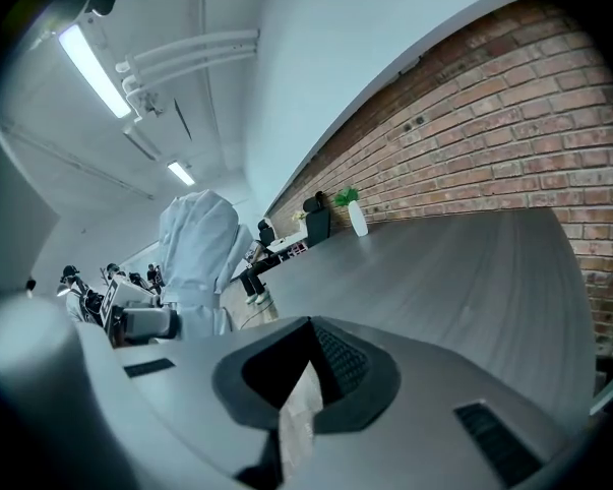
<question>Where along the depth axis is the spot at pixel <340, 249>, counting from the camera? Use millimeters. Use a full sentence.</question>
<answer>The spot at pixel <340, 249> appears at a camera distance of 813 millimeters.</answer>
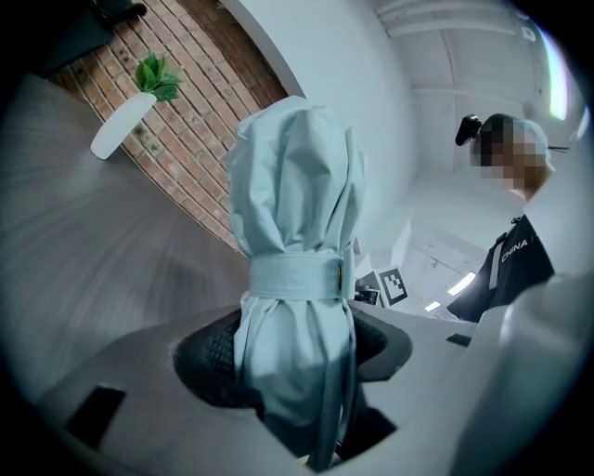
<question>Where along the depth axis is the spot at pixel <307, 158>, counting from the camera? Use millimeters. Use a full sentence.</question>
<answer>The spot at pixel <307, 158> appears at a camera distance of 83 millimeters.</answer>
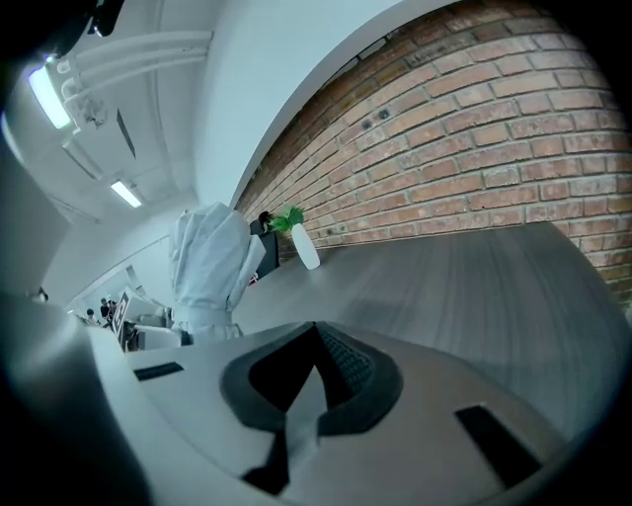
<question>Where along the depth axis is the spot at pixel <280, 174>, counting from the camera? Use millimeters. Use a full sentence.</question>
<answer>The spot at pixel <280, 174> appears at a camera distance of 881 millimeters.</answer>
